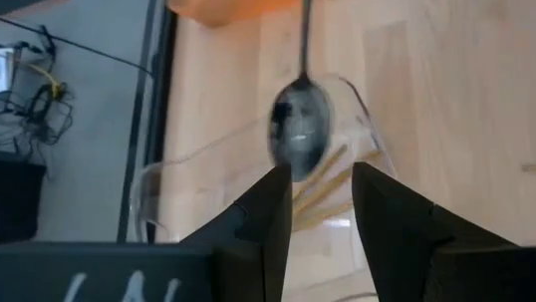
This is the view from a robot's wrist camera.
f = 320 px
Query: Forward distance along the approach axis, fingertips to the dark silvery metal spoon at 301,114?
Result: approx. 10.4cm
